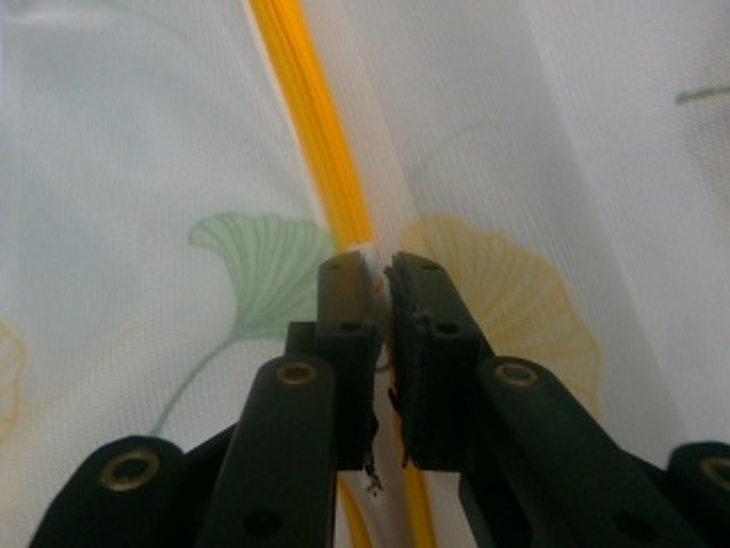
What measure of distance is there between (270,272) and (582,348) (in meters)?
0.084

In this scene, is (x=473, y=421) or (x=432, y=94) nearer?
(x=473, y=421)

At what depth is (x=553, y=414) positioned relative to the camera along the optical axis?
2.53 inches

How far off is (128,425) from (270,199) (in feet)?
0.209

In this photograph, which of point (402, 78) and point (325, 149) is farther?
point (402, 78)

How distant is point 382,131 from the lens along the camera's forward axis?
150mm

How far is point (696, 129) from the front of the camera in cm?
15.7

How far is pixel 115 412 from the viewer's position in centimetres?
11.0

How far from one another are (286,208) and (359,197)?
0.019 metres

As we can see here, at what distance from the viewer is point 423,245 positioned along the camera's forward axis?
13.2 centimetres

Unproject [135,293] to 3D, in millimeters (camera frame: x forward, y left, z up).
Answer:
(122, 59, -5)

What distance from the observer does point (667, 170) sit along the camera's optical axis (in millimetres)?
153

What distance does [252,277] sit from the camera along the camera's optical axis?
118mm

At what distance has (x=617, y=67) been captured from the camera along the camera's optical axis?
16.4 cm

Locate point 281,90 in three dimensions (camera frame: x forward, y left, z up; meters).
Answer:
(0.138, 0.024, 0.052)

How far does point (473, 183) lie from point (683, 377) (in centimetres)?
7.5

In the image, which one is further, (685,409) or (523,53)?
(523,53)
